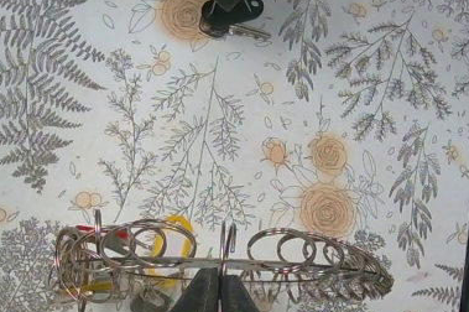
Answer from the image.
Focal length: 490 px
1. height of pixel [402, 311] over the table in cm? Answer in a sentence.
Pixel [402, 311] is 0.0 cm above the table.
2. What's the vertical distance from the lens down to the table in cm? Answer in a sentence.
The lens's height over the table is 31.8 cm.
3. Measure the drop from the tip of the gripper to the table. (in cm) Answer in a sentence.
The tool tip's height over the table is 16.9 cm.
